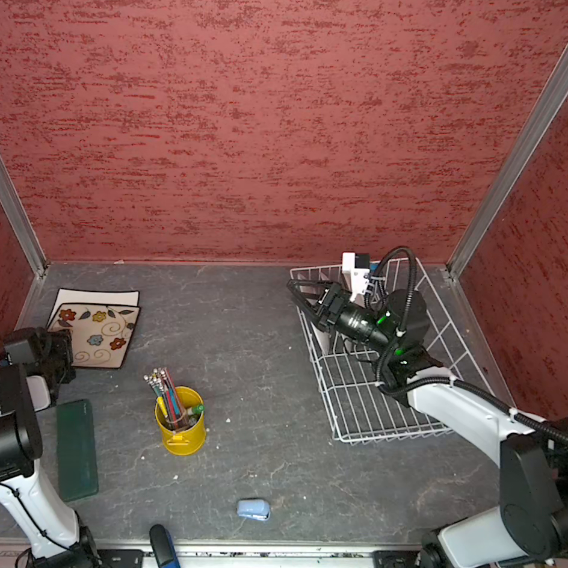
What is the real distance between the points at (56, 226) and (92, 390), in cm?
48.1
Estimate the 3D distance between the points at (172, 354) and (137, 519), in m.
0.38
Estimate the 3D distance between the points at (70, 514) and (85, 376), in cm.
39.1
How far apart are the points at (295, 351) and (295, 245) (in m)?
0.33
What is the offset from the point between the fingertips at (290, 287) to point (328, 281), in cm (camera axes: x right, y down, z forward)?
5.1, -0.8, -7.2
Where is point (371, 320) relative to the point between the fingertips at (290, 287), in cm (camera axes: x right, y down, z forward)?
12.5, 5.7, -6.1
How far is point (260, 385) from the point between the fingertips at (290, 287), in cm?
30.9
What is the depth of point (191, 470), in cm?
87.4
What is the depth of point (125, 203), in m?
1.12
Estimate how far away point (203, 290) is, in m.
1.20
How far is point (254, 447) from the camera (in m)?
0.91
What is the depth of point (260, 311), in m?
1.15
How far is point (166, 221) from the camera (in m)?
1.17
